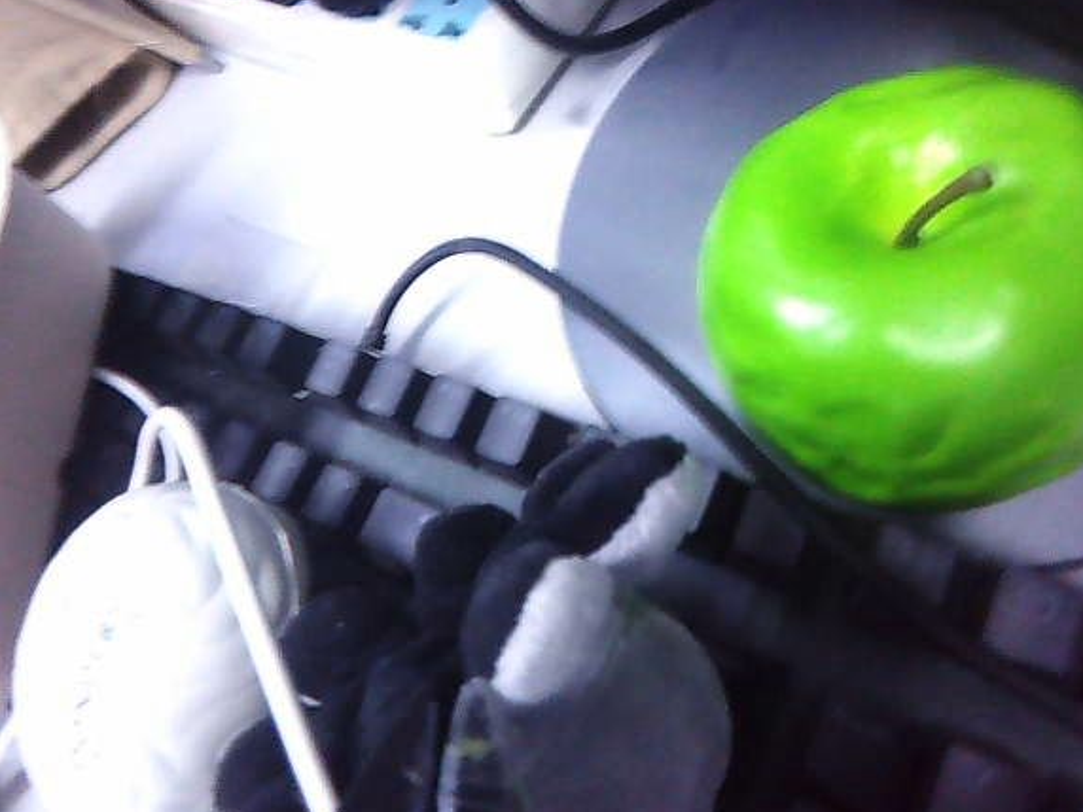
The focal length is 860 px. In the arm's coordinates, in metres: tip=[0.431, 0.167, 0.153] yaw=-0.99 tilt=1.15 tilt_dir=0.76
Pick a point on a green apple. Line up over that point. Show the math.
Green apple: pixel (911, 256)
Spot straight below the gripper: (499, 726)
Offset right in the picture ≈ 0.063 m
Offset up in the picture ≈ 0.070 m
Picture right, in the arm's axes = (cos(yaw), sin(yaw)) = (cos(-0.99), sin(-0.99)) = (0.549, -0.836)
Picture up, in the arm's axes = (-sin(yaw), cos(yaw)) = (0.836, 0.549)
Move = offset right * picture right + offset up * picture up = 0.063 * (0.549, -0.836) + 0.070 * (0.836, 0.549) = (0.093, -0.014) m
Goal = tip + move = (0.431, 0.167) + (0.093, -0.014) = (0.524, 0.153) m
Length of the move = sqrt(0.093^2 + (-0.014)^2) = 0.094 m
Lined up before the move (within 0.02 m)? 0.094 >= 0.02, so no
